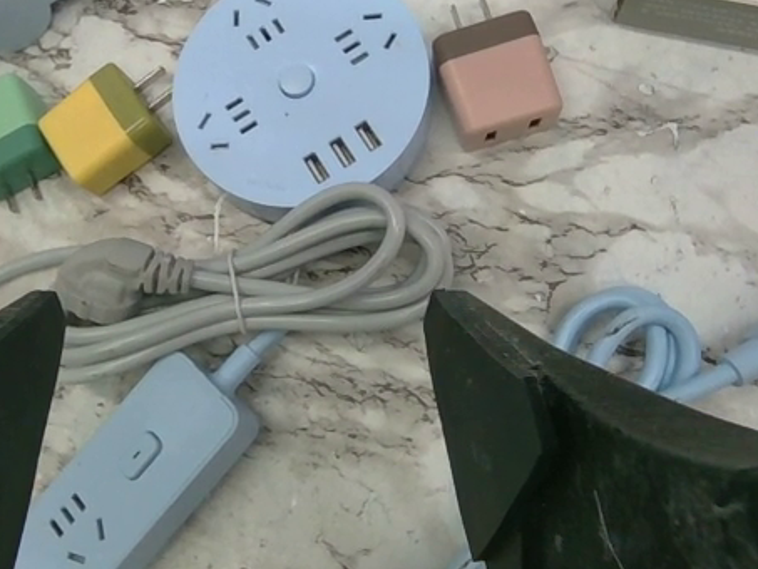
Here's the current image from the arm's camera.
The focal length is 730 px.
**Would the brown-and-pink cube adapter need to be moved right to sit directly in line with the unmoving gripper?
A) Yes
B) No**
B

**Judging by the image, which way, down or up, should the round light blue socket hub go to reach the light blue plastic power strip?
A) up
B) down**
B

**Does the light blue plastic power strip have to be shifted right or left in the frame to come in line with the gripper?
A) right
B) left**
A

